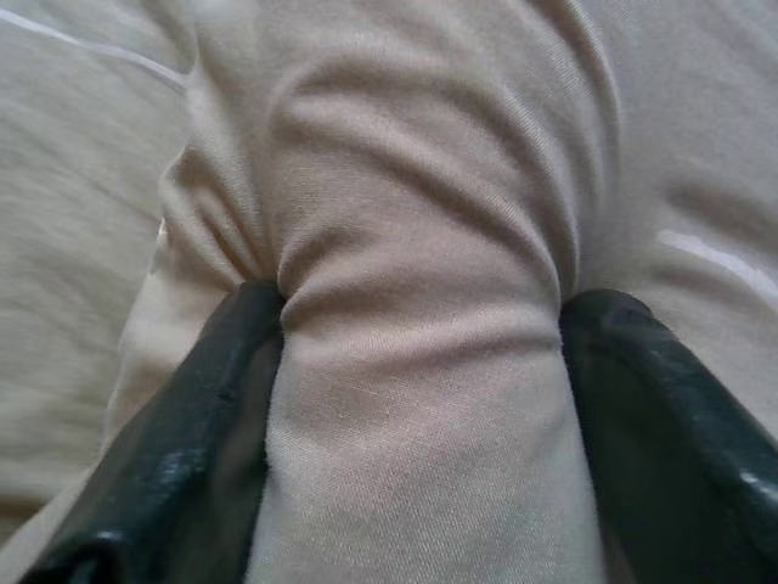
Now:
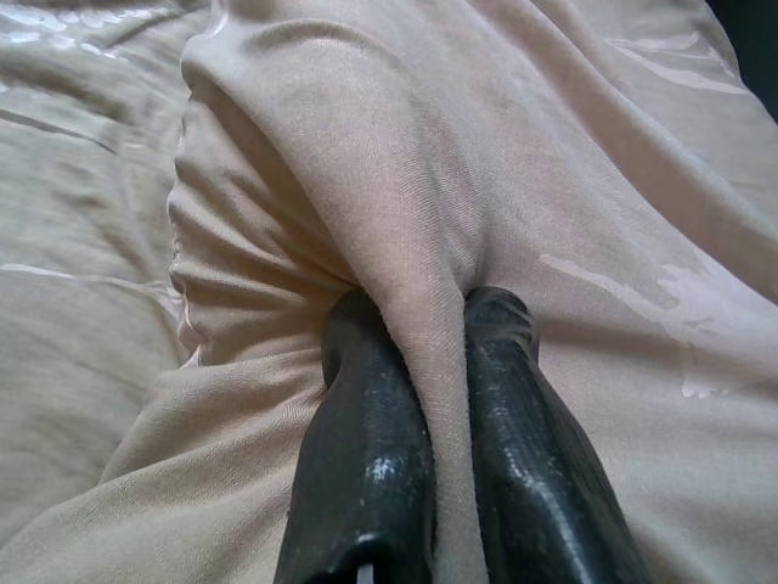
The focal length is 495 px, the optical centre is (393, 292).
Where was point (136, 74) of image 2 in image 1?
out of view
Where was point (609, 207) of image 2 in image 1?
out of view
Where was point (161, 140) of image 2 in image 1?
out of view
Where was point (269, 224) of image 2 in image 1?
moved
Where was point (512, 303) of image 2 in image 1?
on the gripper
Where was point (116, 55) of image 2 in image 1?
out of view
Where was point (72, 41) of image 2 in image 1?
out of view
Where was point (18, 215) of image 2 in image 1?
out of view
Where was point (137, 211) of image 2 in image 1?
out of view
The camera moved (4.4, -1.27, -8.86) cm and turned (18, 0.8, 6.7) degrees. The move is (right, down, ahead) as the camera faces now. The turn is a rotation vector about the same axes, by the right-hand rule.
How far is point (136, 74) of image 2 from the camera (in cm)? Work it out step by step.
Match in image 1: out of view, so can't triangulate
Estimated depth ≈ 27.0 cm
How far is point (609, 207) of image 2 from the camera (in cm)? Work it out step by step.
Match in image 1: out of view, so can't triangulate
Estimated depth ≈ 12.7 cm
